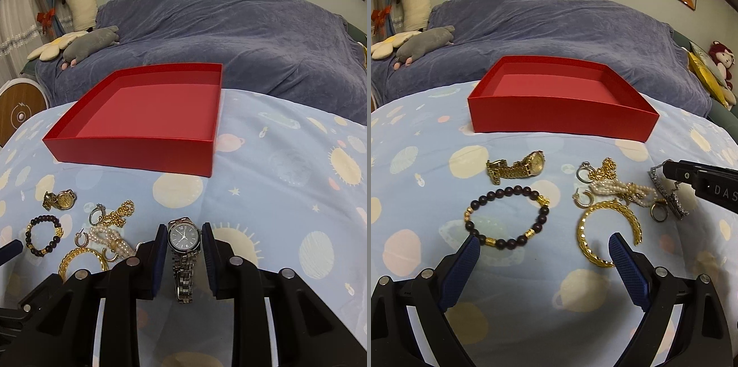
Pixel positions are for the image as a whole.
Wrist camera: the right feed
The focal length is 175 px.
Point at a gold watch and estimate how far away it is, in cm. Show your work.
Position in the image: (519, 167)
Opposite edges: (488, 173), (545, 162)
Apparent size = √((545 - 488)² + (173 - 162)²) = 58 px
Real size ≈ 5.6 cm
Depth = focal length × real size / apparent size = 175 × 5.6 / 58 = 16.9 cm
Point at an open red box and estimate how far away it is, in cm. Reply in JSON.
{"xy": [561, 118], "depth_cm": 19.3}
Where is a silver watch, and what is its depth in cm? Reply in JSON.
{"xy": [670, 195], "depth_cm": 16.5}
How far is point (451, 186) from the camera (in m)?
0.15
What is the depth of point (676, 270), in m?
0.12
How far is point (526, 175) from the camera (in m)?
0.16
